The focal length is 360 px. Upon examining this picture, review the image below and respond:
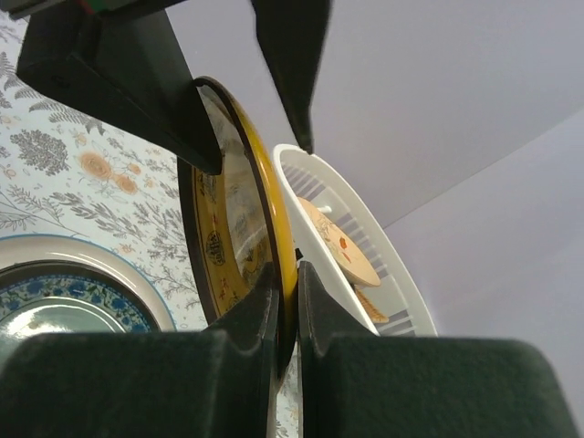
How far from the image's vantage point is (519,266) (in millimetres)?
588

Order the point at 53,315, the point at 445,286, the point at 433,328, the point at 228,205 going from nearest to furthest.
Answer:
the point at 228,205 < the point at 53,315 < the point at 433,328 < the point at 445,286

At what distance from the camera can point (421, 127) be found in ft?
2.223

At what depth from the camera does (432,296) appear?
26.18 inches

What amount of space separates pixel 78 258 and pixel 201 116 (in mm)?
241

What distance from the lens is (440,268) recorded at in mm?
686

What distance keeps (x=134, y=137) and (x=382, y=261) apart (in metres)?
0.495

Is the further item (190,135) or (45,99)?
(45,99)

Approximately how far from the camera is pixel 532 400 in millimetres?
31

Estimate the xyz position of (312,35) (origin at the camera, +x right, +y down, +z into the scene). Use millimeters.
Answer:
(6, -51, 97)

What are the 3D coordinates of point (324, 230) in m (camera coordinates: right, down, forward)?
(0.057, 0.013, 0.645)

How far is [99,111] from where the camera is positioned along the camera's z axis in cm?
11.9

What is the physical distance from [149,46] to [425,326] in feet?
2.045

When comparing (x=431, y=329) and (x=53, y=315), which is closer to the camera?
(x=53, y=315)

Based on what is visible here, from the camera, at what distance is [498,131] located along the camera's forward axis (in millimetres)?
692

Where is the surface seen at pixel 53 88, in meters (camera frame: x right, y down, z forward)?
(-0.073, -0.041, 0.109)

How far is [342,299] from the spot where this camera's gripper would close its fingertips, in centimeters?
28.8

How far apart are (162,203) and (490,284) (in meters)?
0.544

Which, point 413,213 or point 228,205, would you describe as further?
point 413,213

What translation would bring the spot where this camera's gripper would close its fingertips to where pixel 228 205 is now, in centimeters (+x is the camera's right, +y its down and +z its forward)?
(-3.3, -2.8, 4.2)

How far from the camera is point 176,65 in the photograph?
14.4cm

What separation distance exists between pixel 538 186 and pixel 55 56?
2.442 ft

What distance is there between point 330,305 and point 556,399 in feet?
0.216

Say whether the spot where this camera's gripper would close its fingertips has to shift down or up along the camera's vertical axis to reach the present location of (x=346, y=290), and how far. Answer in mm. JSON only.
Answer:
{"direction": "down", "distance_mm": 59}

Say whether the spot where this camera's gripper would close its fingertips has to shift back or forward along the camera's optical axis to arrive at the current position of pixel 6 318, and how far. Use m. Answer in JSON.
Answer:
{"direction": "forward", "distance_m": 0.089}

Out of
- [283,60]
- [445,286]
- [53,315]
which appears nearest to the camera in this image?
[283,60]

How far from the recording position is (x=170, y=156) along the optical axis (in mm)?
574
